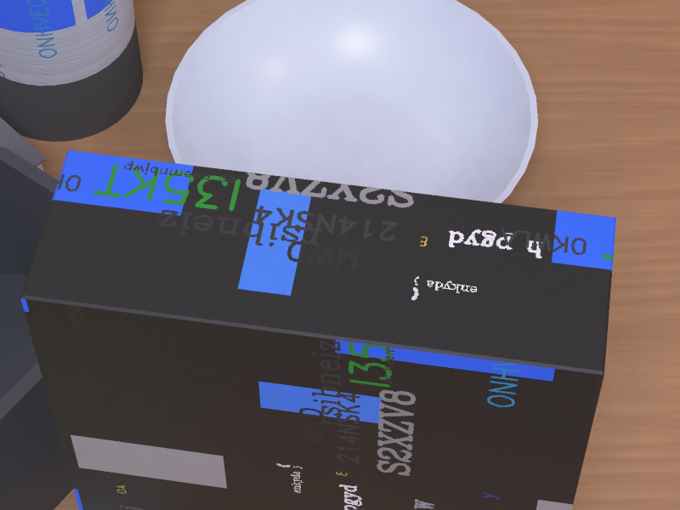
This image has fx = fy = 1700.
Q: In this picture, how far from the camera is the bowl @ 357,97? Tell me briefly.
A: The bowl @ 357,97 sits about 80.9 cm away.
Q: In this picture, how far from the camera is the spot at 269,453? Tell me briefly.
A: The spot at 269,453 sits about 55.2 cm away.
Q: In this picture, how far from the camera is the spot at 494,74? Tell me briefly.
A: The spot at 494,74 sits about 78.7 cm away.
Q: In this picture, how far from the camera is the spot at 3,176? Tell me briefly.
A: The spot at 3,176 sits about 69.0 cm away.
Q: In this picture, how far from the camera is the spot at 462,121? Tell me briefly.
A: The spot at 462,121 sits about 79.3 cm away.
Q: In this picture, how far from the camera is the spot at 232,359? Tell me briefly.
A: The spot at 232,359 sits about 50.7 cm away.
